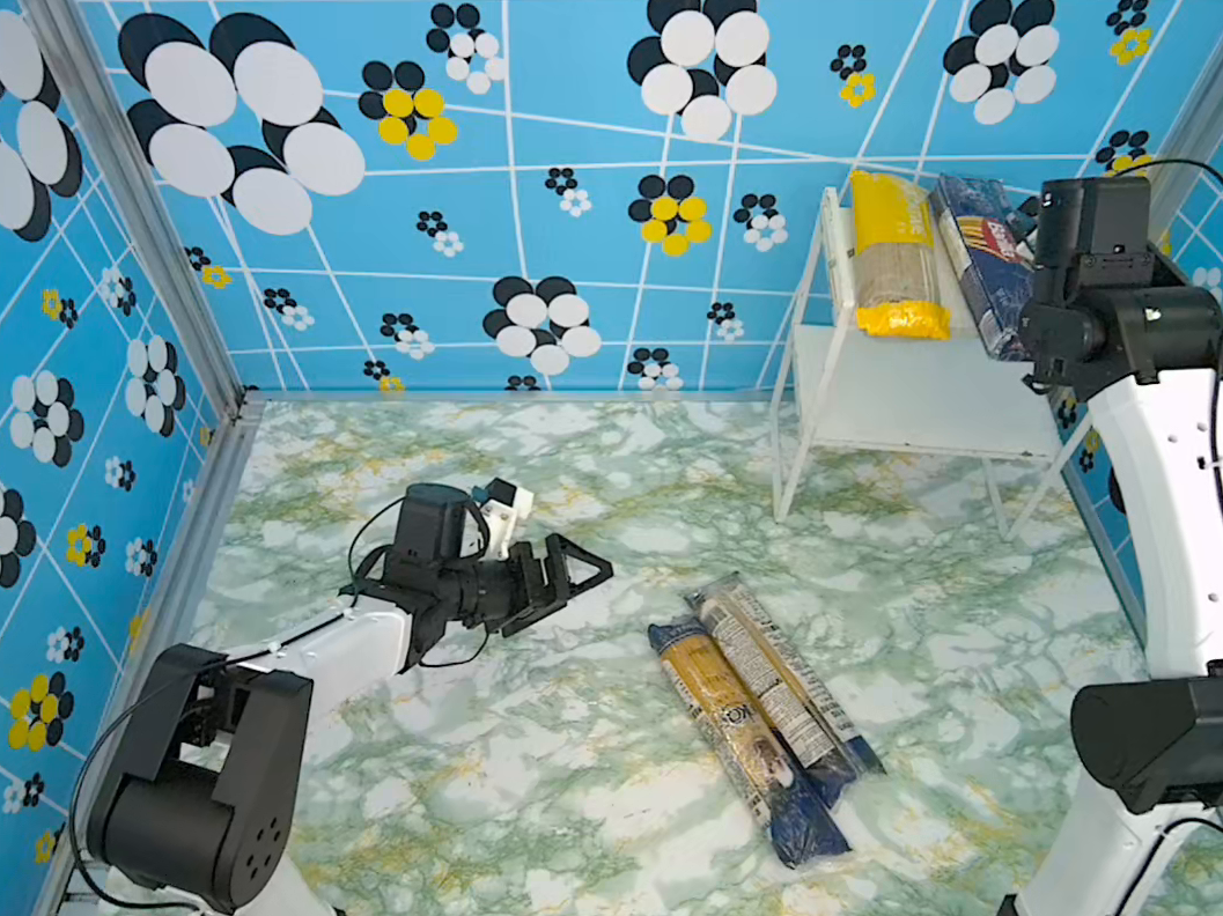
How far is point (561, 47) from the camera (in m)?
0.900
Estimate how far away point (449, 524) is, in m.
0.756
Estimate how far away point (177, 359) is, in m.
1.133
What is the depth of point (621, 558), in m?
1.053
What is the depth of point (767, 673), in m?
0.917
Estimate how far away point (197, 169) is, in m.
0.991
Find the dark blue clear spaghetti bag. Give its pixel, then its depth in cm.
(802, 822), 81.7 cm
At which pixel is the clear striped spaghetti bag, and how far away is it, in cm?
(824, 739), 87.4 cm
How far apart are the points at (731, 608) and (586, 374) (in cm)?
43.3
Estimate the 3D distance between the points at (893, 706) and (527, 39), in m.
0.811
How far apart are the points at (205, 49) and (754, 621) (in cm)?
85.2
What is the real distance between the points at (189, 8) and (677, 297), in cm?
64.0
